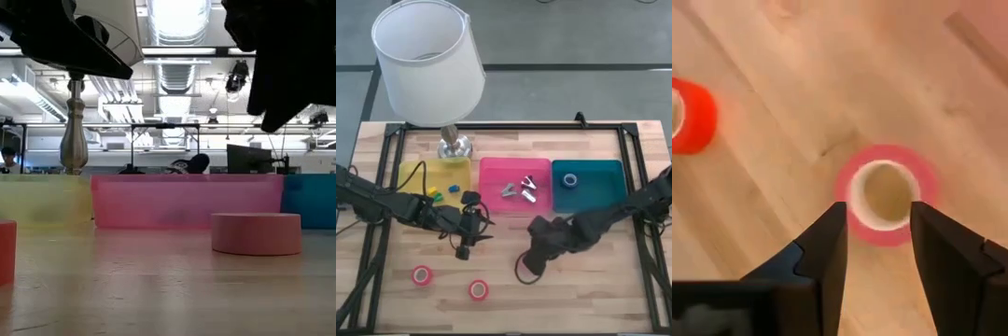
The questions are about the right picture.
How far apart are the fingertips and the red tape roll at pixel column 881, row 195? 0.092 metres.
